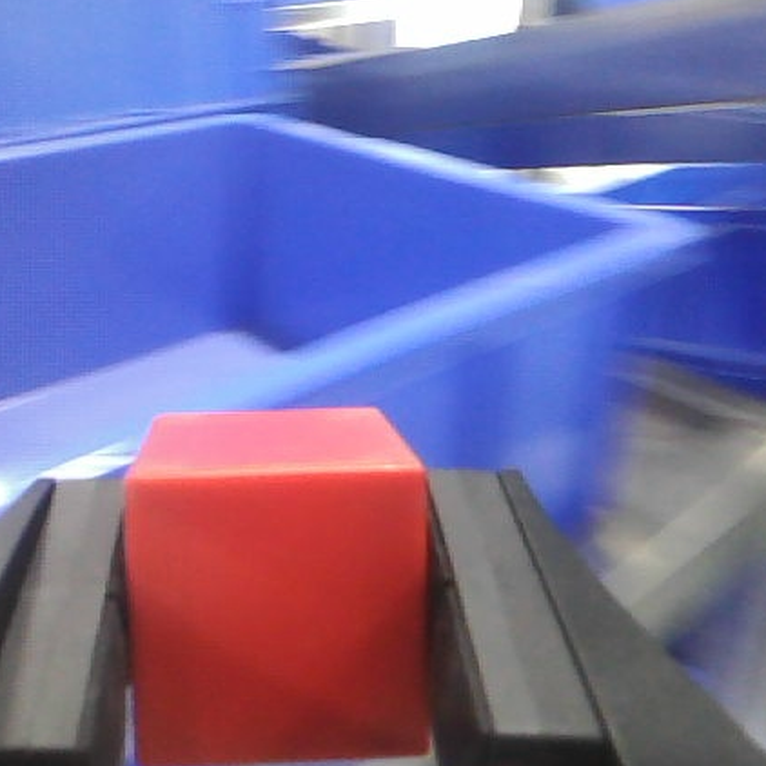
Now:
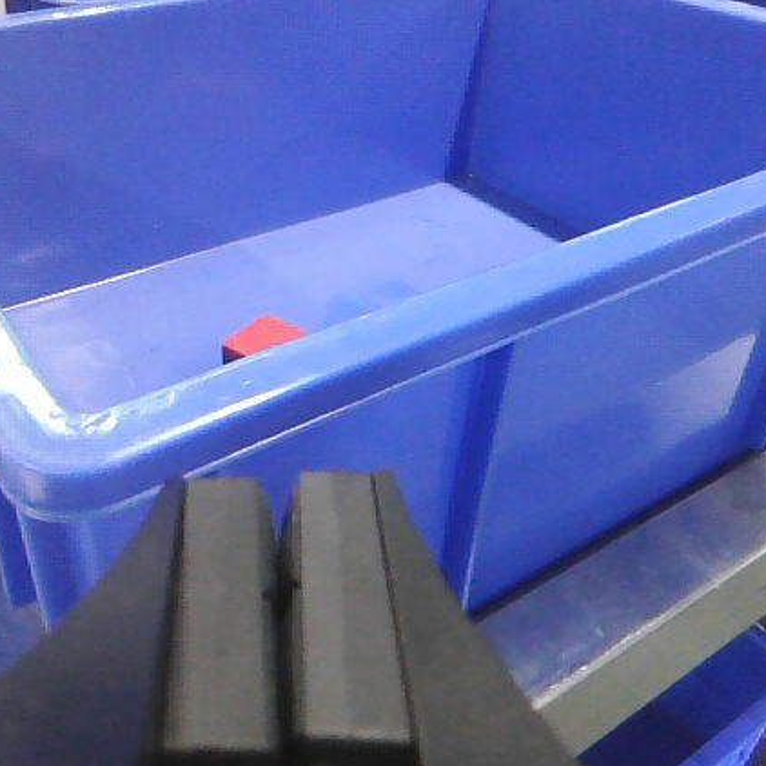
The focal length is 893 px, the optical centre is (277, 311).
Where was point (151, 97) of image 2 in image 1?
out of view
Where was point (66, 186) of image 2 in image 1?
out of view
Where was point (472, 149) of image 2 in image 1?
[257, 296]
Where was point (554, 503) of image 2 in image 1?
hidden
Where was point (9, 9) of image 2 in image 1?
out of view
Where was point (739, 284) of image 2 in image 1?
hidden
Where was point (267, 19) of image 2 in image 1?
[14, 190]
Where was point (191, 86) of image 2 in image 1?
out of view
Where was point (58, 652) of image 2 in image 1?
on the gripper
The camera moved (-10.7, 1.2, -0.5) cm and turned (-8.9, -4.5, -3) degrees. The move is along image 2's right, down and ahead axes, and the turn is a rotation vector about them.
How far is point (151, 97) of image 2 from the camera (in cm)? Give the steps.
Same point in image 1: out of view, so can't triangulate
Depth ≈ 52.8 cm
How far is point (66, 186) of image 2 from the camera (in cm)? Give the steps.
Same point in image 1: out of view, so can't triangulate
Depth ≈ 52.3 cm
